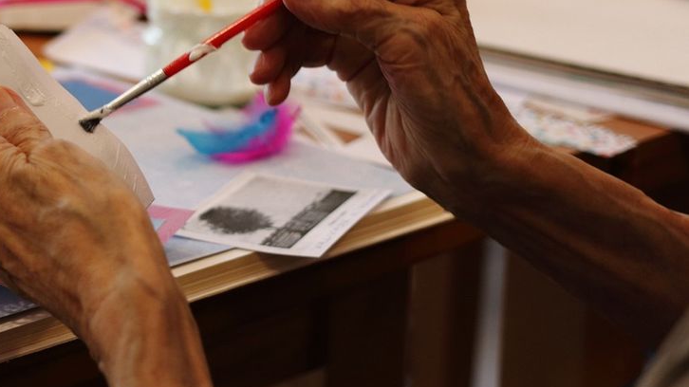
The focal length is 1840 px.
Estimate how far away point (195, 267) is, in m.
0.783
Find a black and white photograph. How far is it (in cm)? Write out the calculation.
Position in the image: (280, 214)
Opposite edges: (178, 231), (388, 195)
Size in the image = √((388 − 178)² + (231 − 195)²) = 213 px
Actual size ≈ 9.6 cm
Distance from the camera = focal length × actual size ÷ size in the image = 1840 × 9.6 ÷ 213 = 82.9 cm
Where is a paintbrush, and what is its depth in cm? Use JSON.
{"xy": [239, 25], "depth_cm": 80.1}
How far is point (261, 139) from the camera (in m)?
0.887
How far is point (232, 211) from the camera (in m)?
0.829
